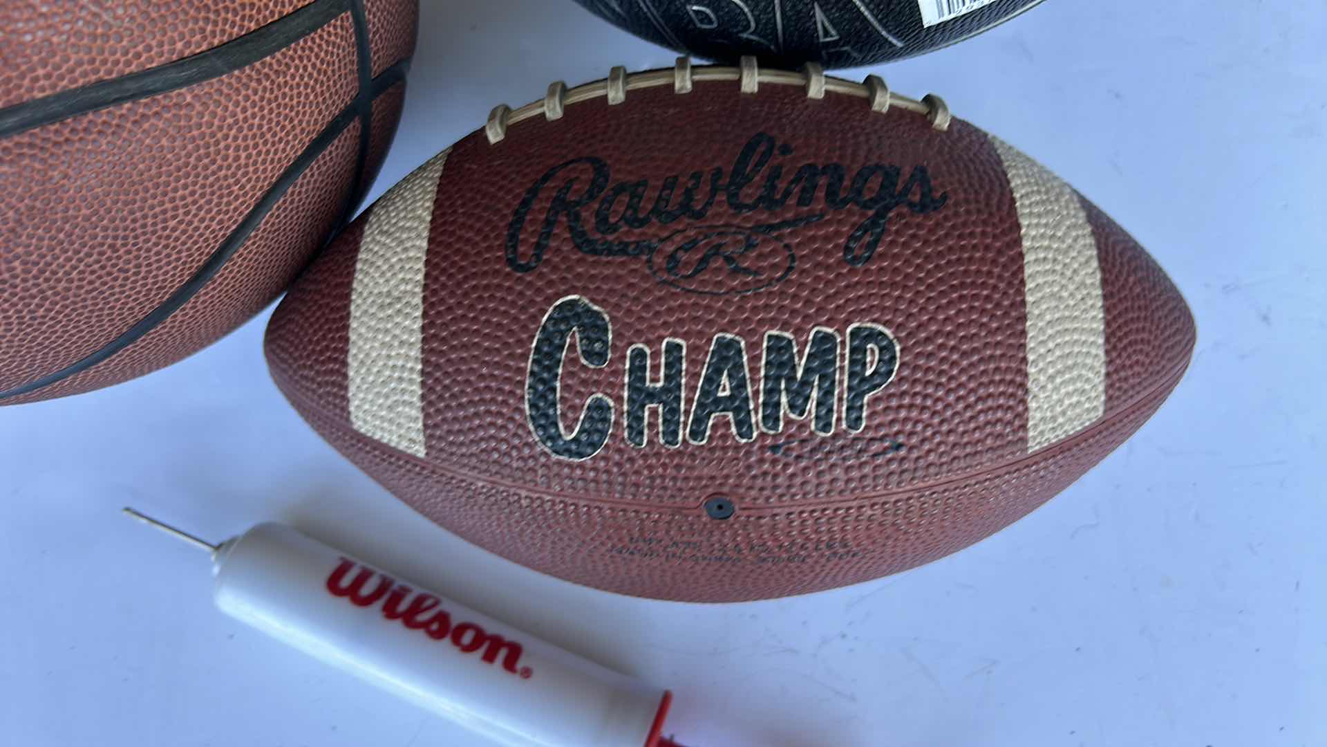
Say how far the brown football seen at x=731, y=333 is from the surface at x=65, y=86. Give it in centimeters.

Approx. 18.6 cm

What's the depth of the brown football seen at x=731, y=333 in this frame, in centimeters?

Approx. 32.0 cm

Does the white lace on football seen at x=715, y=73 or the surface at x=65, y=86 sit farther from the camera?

The white lace on football seen at x=715, y=73

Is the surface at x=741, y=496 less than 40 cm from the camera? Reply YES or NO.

YES

